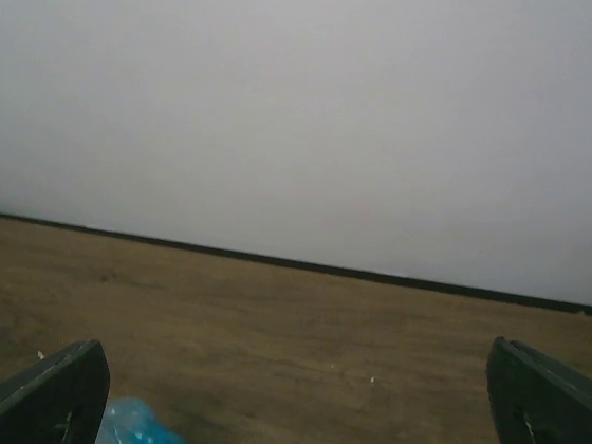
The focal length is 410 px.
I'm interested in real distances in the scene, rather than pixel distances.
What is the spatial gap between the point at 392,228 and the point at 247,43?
1.070ft

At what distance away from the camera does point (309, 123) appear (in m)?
0.55

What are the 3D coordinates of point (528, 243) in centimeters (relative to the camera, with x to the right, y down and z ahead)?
(32.5, 3.0, 57.9)

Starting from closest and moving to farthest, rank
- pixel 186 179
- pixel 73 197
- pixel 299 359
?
1. pixel 299 359
2. pixel 186 179
3. pixel 73 197

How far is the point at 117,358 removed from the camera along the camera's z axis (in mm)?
526

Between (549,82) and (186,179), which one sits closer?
(549,82)

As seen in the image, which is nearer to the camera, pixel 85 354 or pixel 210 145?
pixel 85 354

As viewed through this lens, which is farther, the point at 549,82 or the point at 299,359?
the point at 299,359

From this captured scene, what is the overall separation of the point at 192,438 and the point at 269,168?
0.36 metres

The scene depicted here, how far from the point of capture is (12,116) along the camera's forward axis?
0.66m

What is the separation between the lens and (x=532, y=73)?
45.0cm

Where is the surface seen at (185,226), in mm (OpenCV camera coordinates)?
(-191, 8, 713)

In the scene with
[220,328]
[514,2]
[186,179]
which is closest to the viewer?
[514,2]

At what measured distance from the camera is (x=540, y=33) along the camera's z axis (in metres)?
0.42

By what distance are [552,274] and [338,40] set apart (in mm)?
449

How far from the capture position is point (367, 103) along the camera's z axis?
1.677 ft

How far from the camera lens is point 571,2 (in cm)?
40.4

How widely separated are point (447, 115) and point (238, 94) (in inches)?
10.50

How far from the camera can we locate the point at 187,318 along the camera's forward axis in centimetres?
57.8

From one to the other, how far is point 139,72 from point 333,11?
0.28 m

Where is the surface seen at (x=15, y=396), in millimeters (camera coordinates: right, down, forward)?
(-45, 28, 66)

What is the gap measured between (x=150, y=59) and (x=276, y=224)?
0.30m

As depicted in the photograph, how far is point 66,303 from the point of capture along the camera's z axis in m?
0.60
